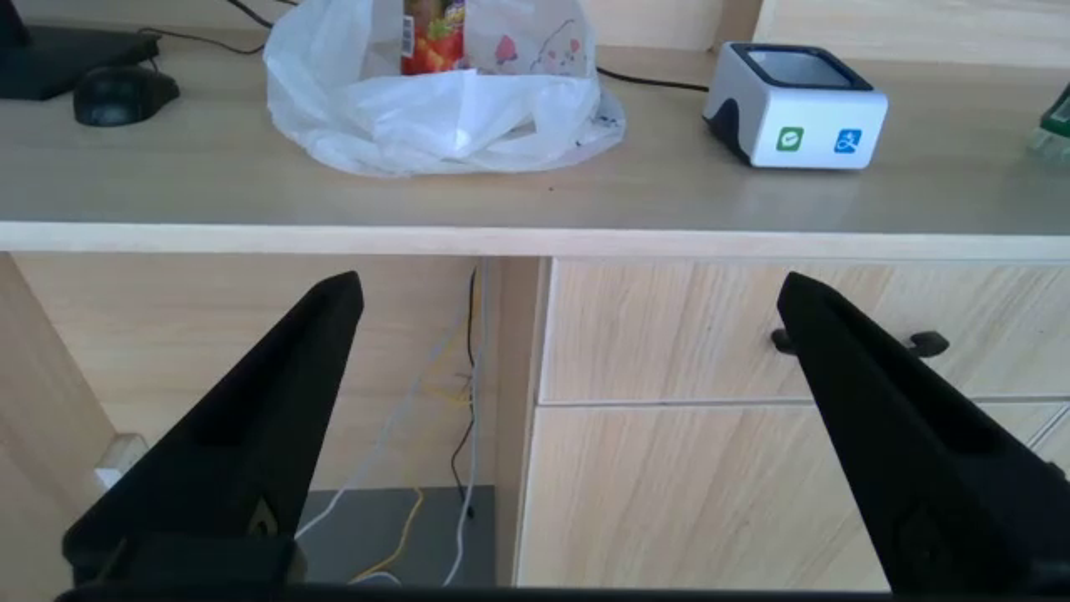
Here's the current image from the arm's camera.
The camera is separated from the white shopping bag by 0.277 meters.
Of the pair the purple-capped tea bottle and the white scanner, the one farther out is the purple-capped tea bottle.
The width of the white scanner is 0.130 meters.
